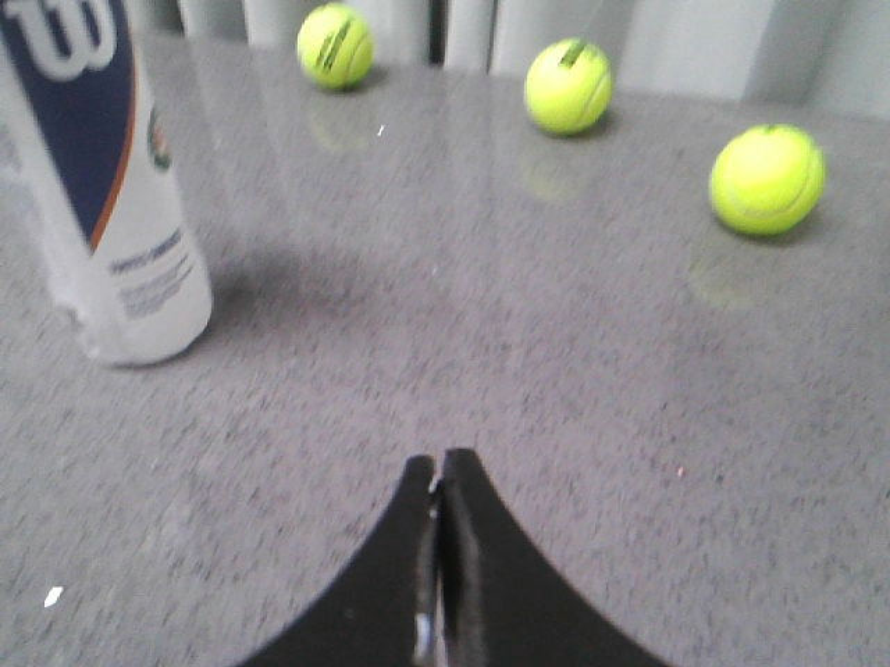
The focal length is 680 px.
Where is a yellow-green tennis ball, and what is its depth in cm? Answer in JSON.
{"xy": [768, 174], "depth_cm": 41.9}
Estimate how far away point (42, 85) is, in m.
0.260
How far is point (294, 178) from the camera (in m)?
0.515
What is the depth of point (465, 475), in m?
0.103
